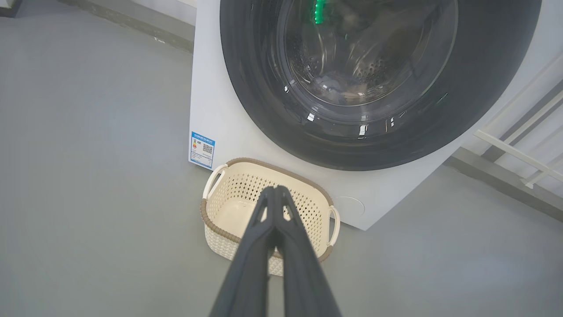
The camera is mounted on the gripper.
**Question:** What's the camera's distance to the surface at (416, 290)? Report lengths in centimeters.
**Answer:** 56.8

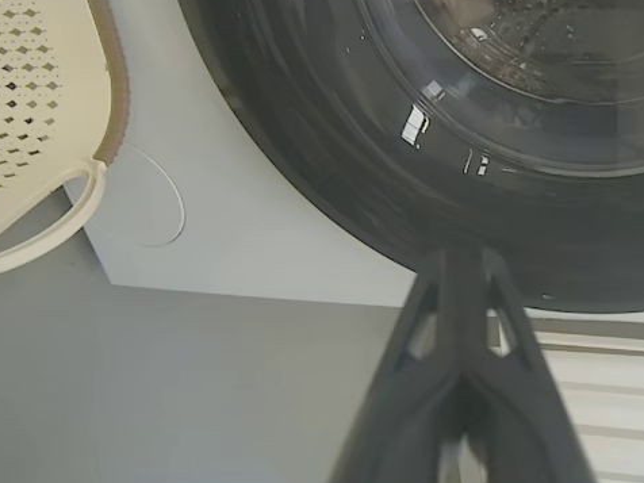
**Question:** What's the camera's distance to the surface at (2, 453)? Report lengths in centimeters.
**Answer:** 59.8

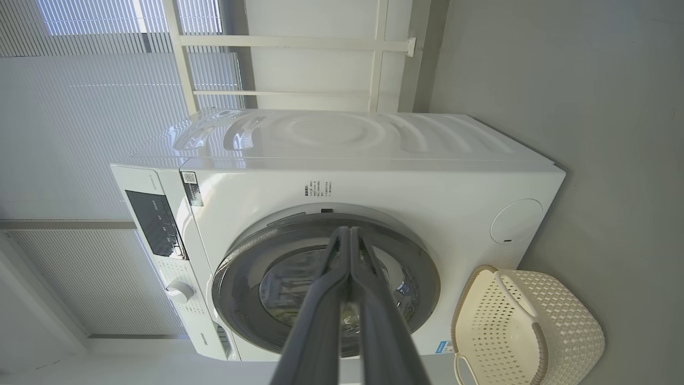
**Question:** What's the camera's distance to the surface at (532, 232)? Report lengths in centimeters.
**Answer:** 52.3

